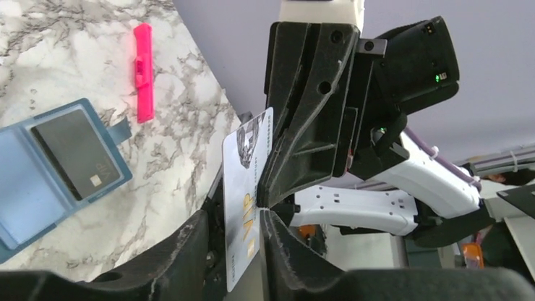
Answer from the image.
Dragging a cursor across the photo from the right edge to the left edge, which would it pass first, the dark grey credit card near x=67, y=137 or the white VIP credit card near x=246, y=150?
the white VIP credit card
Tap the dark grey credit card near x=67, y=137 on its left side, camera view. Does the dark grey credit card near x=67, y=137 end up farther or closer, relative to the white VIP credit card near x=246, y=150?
closer
